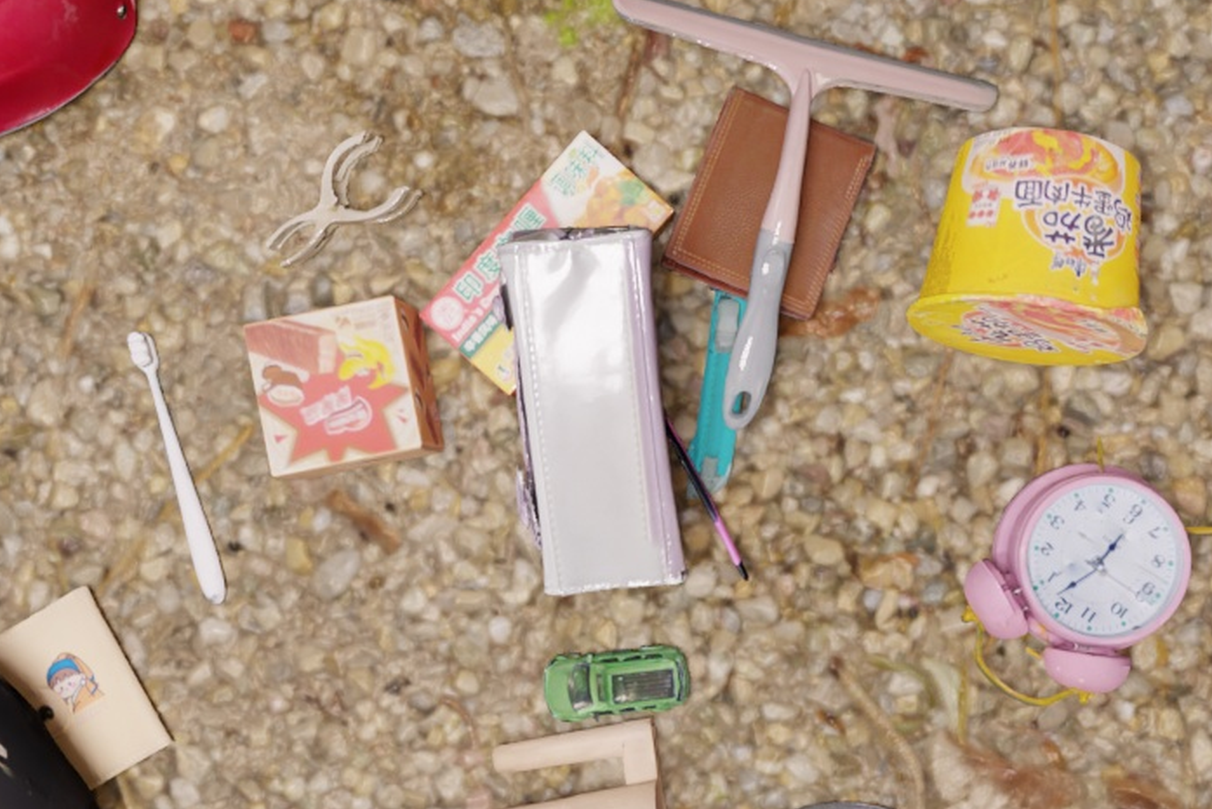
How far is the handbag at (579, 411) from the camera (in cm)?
92.1
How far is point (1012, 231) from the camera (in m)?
0.886
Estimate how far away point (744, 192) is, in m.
0.971
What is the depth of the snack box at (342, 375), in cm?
97.5
